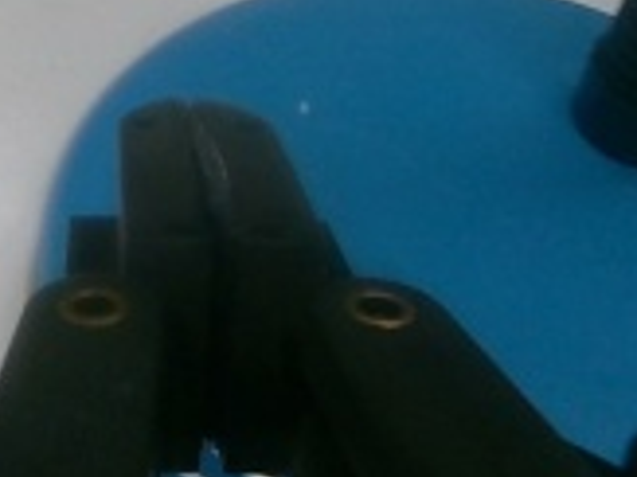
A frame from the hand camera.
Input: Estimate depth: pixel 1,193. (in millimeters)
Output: Approximately 168 mm.
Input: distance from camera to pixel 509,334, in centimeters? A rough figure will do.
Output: 13 cm from the camera.
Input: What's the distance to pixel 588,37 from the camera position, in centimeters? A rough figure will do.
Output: It's about 18 cm away.
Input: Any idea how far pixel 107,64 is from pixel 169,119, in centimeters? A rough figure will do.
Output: It's about 10 cm.
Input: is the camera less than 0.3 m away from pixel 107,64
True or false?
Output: True.
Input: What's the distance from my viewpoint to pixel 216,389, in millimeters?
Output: About 79 mm.
